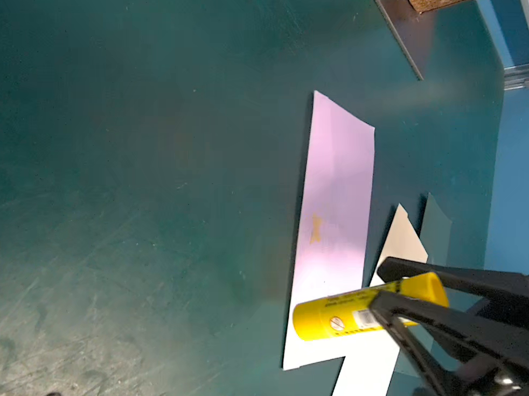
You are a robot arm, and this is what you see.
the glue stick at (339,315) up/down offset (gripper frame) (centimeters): down: 8.5
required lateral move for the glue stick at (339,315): right
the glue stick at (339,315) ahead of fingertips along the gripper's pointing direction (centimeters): 10.8
